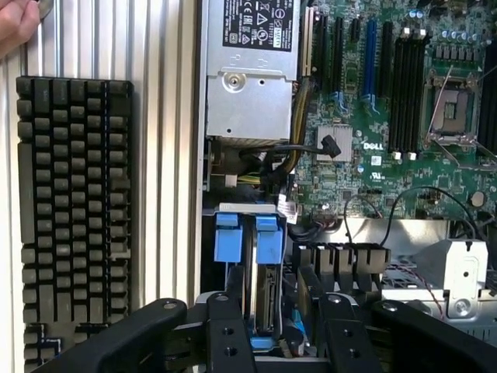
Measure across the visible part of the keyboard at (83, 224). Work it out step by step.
Actual size: about 12.2 cm
Edge pixels: (21, 224), (130, 224)
Size in pixels = 130 - 21 = 109 px
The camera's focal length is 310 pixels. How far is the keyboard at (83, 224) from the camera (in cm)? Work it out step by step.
Distance = focal length * actual size / size in pixels = 310 * 12.2 / 109 = 34.7 cm
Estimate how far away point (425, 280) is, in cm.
34.1
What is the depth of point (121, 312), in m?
0.361
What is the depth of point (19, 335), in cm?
38.0
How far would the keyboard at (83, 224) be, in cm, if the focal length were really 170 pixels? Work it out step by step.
Distance = focal length * actual size / size in pixels = 170 * 12.2 / 109 = 19.0 cm
